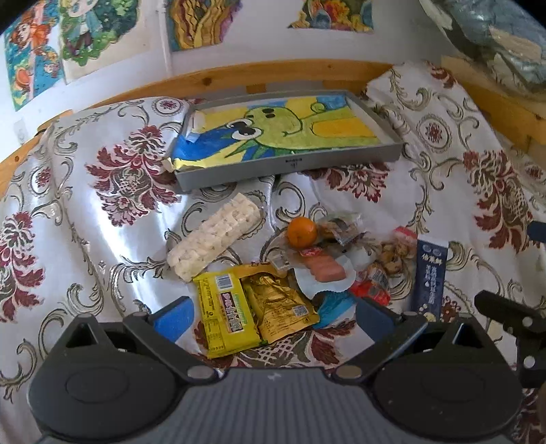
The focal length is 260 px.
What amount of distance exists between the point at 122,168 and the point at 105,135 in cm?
8.4

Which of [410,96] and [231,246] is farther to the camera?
[410,96]

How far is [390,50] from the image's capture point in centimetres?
51.6

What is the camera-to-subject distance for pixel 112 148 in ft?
1.098

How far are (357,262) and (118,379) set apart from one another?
281mm

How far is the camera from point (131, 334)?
0.245 ft

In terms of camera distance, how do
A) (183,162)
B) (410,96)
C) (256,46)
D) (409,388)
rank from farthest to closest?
(256,46) → (410,96) → (183,162) → (409,388)

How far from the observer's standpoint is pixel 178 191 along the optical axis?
1.177 feet

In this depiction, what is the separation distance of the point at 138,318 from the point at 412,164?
0.407 metres

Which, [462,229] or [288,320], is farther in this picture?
[462,229]

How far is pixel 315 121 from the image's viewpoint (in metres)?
0.452

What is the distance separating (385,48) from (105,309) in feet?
2.754

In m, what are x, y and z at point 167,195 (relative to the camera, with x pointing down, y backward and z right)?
(-0.061, -0.347, -0.159)

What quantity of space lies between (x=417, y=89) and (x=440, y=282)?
387 millimetres

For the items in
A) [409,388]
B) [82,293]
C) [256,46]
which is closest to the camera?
[409,388]

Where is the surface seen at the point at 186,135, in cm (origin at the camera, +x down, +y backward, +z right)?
(-18.7, -41.8, -16.2)

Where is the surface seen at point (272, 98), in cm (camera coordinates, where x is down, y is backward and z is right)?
(-30.3, -49.6, -0.6)

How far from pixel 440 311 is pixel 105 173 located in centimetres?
47.6

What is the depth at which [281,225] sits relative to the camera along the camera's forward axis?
0.317m

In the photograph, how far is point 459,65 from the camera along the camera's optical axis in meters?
0.435

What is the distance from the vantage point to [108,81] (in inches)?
17.72

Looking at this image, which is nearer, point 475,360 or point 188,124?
point 475,360

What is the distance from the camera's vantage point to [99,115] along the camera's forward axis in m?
0.342
